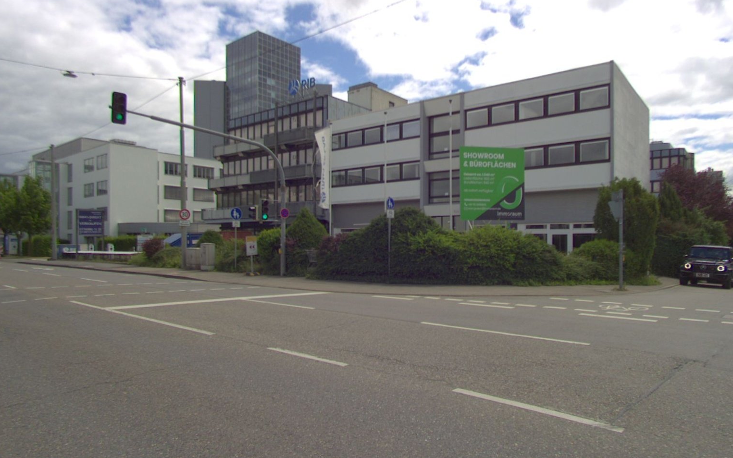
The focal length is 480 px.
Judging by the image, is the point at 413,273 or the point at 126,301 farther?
the point at 413,273

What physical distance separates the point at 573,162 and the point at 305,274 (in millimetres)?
27546

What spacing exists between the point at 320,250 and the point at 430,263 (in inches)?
196

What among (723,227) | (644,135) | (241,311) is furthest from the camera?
(644,135)

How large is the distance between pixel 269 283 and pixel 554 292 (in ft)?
35.6

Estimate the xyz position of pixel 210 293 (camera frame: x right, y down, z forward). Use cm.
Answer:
(-521, 212, 1621)

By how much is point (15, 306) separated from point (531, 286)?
15.1 meters

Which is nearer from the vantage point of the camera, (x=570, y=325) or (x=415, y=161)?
(x=570, y=325)

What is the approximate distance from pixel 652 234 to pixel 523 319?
46.5 ft

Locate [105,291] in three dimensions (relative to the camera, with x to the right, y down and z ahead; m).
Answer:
(-8.87, 2.09, 16.59)

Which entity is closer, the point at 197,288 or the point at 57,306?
the point at 57,306

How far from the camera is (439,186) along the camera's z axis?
139ft

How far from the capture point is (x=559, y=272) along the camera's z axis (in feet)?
57.8

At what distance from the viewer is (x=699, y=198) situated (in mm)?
36843

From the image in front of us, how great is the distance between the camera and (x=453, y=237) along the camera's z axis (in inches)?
697

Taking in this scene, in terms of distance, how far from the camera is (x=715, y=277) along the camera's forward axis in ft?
68.6

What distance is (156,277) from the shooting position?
79.8 ft

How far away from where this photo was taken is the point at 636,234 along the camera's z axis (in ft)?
66.0

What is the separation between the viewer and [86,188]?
241 feet

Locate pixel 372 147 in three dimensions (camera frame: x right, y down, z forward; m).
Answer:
(0.55, -7.25, 44.00)

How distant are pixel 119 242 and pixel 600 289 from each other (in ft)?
190

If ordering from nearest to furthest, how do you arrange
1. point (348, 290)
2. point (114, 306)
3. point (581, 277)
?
point (114, 306), point (348, 290), point (581, 277)

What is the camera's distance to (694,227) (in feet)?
102
